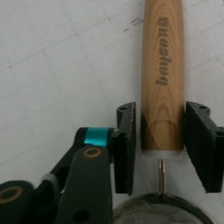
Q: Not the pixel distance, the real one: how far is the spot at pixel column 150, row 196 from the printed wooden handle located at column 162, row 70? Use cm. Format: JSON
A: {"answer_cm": 5.8}
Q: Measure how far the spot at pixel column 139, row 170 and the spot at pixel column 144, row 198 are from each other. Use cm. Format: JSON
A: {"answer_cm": 1.6}
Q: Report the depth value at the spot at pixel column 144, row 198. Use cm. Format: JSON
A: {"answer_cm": 8.9}
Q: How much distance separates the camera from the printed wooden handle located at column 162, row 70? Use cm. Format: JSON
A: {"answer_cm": 8.6}
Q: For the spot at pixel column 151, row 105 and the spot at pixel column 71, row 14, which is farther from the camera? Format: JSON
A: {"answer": "spot at pixel column 71, row 14"}
